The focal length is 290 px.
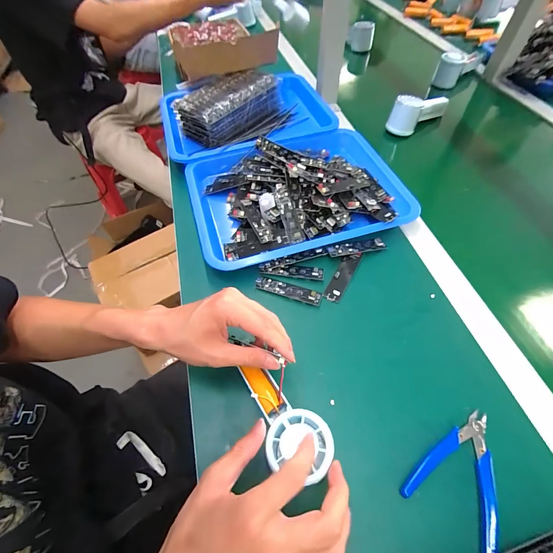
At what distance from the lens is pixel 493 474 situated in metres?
0.28

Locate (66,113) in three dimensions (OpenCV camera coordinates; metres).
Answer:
(-0.716, -0.558, 1.005)

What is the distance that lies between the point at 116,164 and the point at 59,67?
28.6 cm

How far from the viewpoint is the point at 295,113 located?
2.159 feet

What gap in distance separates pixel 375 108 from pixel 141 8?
102.6 cm

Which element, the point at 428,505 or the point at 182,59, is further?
the point at 182,59

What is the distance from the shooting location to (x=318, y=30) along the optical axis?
108.5 cm

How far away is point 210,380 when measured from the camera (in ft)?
1.15

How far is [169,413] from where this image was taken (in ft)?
1.61

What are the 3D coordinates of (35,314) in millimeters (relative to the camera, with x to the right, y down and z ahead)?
(-267, 42, 326)

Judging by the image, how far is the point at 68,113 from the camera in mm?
1007

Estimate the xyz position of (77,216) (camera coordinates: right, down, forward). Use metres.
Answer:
(-0.975, -0.296, 1.438)

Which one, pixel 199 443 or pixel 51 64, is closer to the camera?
pixel 199 443

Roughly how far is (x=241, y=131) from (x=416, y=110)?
344mm

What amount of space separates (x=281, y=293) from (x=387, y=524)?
260mm

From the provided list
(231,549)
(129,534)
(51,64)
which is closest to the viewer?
(231,549)

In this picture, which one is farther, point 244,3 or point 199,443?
point 244,3

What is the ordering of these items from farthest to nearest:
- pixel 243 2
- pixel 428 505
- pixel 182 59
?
pixel 243 2 > pixel 182 59 > pixel 428 505

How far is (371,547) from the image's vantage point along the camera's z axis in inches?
10.37

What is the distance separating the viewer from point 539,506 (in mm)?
263

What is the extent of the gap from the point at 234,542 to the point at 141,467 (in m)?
0.29

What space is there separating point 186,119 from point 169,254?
0.975 ft

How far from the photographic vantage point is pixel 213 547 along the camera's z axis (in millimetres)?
194
